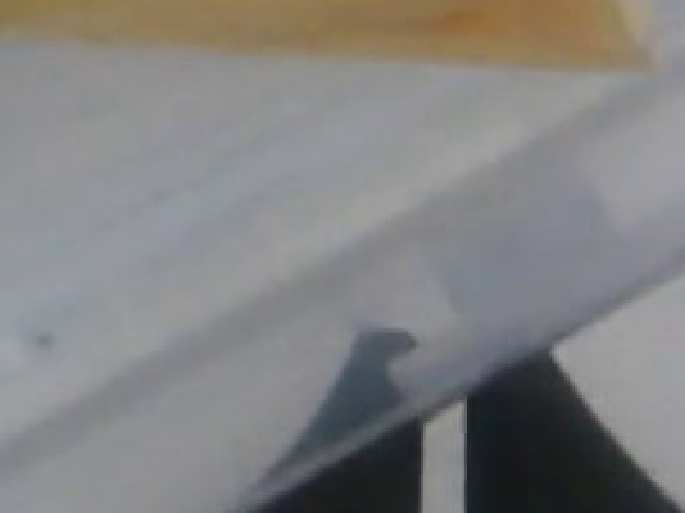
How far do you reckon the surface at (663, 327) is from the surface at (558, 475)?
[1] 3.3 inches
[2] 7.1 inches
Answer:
[2]
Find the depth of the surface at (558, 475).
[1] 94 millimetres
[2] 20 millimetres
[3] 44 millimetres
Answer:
[1]
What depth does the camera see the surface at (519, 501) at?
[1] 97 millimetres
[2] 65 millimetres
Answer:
[1]
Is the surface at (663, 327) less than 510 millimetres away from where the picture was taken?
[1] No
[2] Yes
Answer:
[2]
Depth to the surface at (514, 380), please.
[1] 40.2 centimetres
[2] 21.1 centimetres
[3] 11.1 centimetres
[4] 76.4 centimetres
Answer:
[3]
